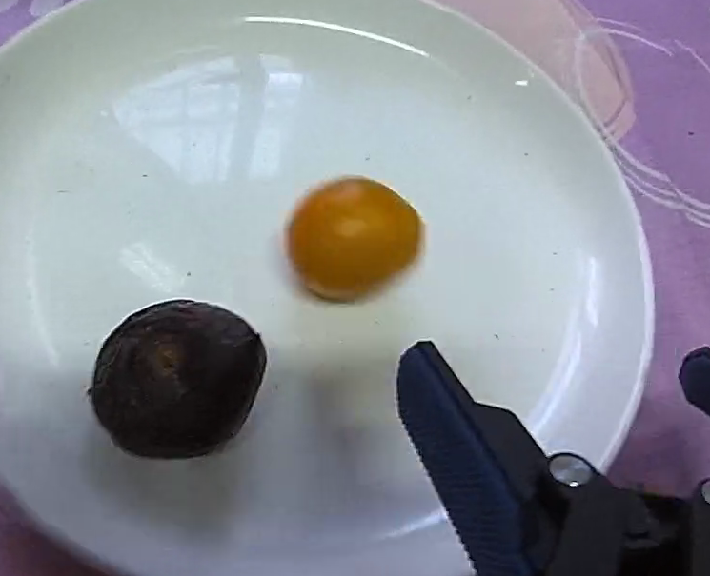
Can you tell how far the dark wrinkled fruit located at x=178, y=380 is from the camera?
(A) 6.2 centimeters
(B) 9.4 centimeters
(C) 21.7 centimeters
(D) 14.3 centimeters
(D) 14.3 centimeters
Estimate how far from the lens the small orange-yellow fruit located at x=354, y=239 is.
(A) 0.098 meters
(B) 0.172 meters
(B) 0.172 meters
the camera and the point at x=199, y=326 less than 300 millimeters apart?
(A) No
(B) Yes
(B) Yes
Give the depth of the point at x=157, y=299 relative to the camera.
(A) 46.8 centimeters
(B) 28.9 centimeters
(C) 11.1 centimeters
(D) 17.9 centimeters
(D) 17.9 centimeters
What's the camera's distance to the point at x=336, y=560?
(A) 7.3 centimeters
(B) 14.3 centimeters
(B) 14.3 centimeters
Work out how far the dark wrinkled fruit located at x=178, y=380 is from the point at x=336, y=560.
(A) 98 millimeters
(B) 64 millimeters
(B) 64 millimeters
